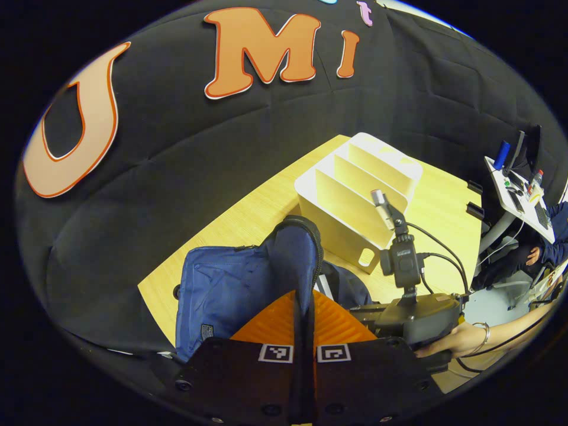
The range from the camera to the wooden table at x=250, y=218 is 60 centimetres.
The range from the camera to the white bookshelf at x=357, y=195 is 40 centimetres.
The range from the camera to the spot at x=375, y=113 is 98 centimetres.
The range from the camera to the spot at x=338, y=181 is 42 centimetres.
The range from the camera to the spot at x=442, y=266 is 37 centimetres.
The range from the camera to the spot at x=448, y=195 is 54 centimetres.
